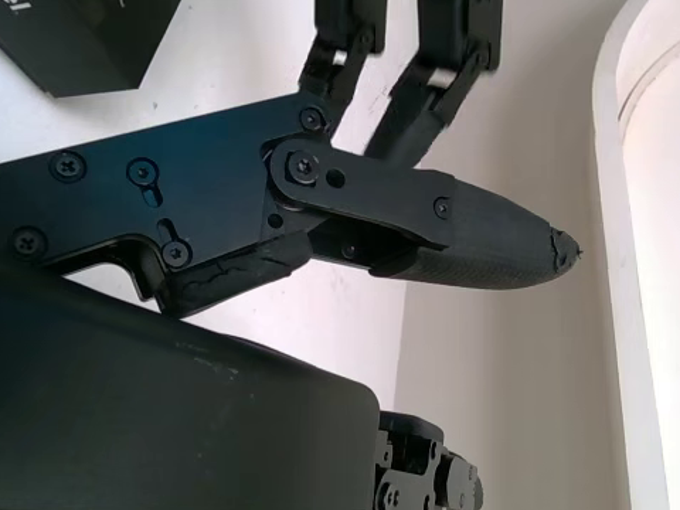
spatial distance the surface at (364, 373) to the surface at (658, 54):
0.742m.
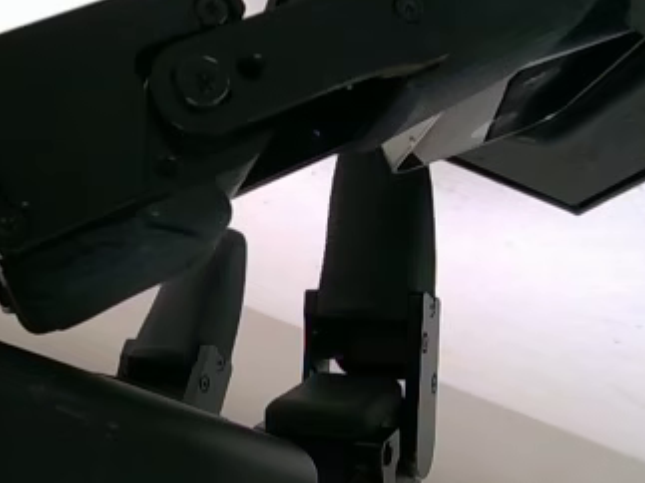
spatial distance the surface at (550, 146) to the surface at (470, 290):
0.254m.
